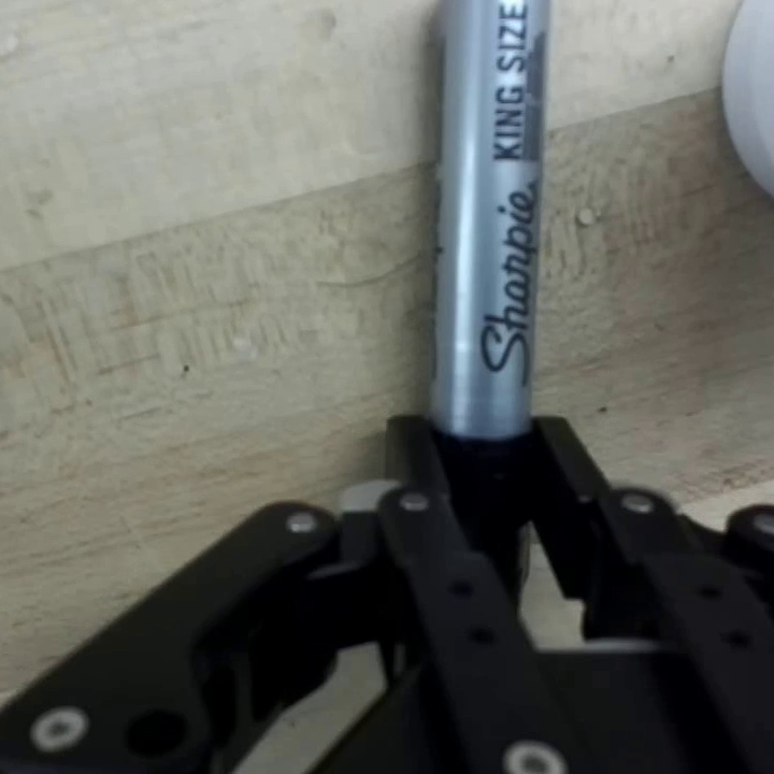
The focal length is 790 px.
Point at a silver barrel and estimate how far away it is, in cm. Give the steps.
Pixel: (475, 399)
Edge pixels: (437, 218), (539, 220)
Apparent size = sqrt((539 - 437)^2 + (220 - 218)^2) = 102 px
Actual size: about 2.0 cm
Depth = focal length * actual size / apparent size = 790 * 2.0 / 102 = 15.5 cm
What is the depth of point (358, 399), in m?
0.178
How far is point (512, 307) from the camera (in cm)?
15.2
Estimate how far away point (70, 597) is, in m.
0.181
